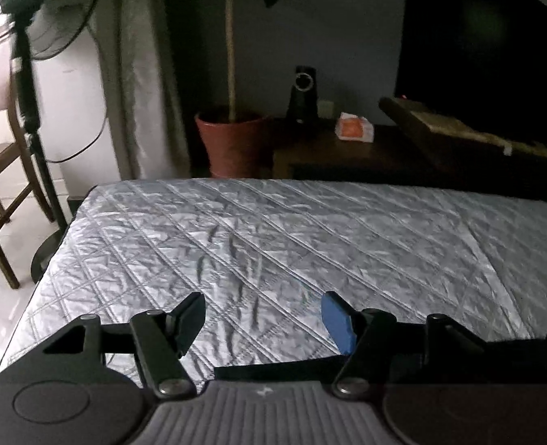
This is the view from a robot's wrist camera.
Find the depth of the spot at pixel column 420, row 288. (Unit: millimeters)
It's roughly 305 mm from the lens.
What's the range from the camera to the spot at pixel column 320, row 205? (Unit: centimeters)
Maybe 42 cm.
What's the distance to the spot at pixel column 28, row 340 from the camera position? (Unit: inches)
9 in, roughly.
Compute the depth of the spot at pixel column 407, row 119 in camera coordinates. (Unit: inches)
34 in from the camera.
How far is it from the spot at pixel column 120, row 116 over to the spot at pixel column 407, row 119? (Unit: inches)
My estimate is 35 in.
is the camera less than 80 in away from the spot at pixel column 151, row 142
yes
